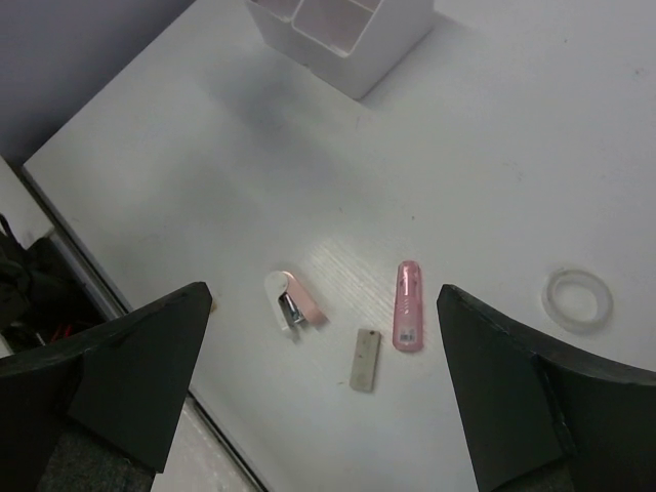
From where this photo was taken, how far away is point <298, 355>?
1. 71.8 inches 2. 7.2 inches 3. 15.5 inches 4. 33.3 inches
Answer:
3
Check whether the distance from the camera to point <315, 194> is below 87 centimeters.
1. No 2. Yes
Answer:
2
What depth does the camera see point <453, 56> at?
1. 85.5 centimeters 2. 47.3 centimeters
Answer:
2
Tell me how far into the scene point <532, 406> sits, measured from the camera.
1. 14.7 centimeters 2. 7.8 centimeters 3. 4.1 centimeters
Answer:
2
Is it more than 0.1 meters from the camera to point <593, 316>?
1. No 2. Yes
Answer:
2
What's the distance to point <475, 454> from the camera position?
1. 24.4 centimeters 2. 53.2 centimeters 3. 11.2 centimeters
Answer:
3
